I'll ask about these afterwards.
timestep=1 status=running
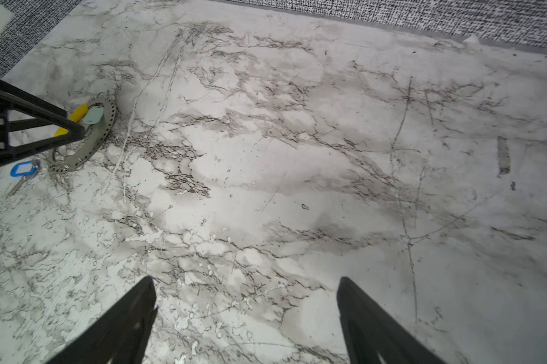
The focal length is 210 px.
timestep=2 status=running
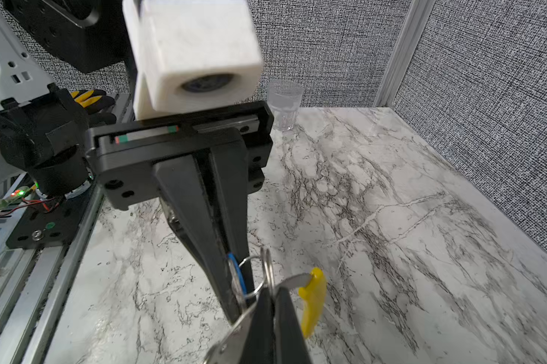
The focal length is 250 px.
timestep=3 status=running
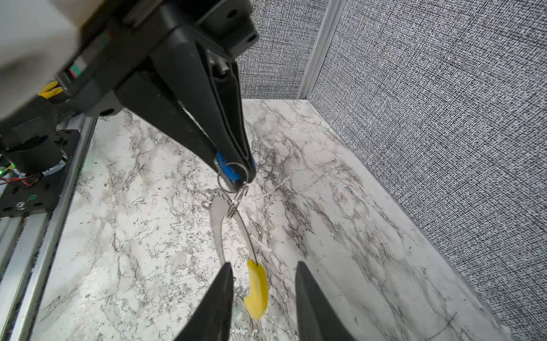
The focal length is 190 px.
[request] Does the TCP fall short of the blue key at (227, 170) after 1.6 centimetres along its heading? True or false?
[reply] True
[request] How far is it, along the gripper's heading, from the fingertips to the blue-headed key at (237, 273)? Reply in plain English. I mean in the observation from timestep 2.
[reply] For the fingertips to be even with the blue-headed key at (237, 273), the arm must advance 2.1 centimetres.
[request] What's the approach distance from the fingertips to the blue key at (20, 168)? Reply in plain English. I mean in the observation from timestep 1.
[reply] The forward offset of the blue key at (20, 168) from the gripper's fingertips along the tool axis is 23.1 centimetres.
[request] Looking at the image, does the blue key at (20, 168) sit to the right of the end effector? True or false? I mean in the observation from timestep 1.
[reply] False
